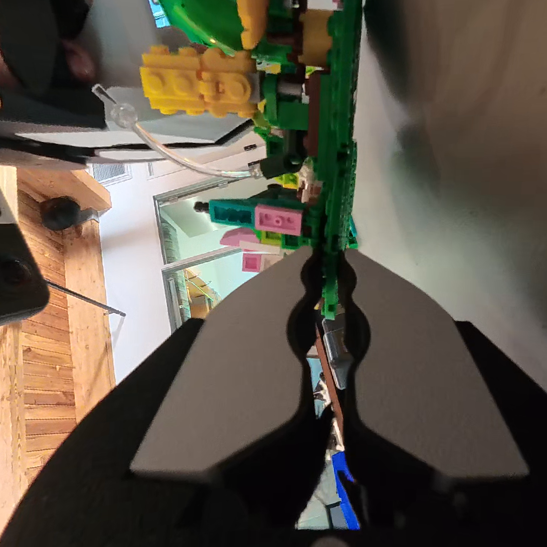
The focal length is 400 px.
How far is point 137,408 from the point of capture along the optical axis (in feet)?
0.253

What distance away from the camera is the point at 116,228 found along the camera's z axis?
5010mm

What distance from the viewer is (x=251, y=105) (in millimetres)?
128

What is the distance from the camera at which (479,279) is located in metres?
0.099

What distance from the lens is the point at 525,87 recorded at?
59mm

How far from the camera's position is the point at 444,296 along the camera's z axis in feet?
0.439

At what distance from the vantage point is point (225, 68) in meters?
0.121

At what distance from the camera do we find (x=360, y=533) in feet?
0.166

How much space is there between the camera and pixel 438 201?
0.371 ft
